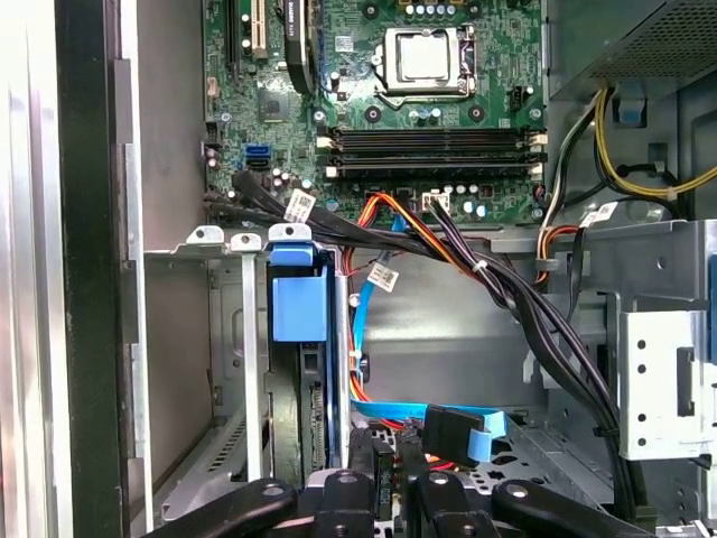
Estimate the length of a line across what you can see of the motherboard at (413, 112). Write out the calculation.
Physical size ≈ 24.4 cm
Opposite edges: (205, 112), (542, 112)
Size in the image = 542 - 205 = 337 px
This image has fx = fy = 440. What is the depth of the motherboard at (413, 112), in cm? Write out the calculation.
Depth = focal length * physical size / size in the image = 440 * 24.4 / 337 = 31.9 cm
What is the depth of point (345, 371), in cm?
19.4
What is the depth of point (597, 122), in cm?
30.3
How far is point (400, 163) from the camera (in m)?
0.312
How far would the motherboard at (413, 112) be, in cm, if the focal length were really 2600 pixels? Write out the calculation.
Depth = focal length * physical size / size in the image = 2600 * 24.4 / 337 = 188.2 cm
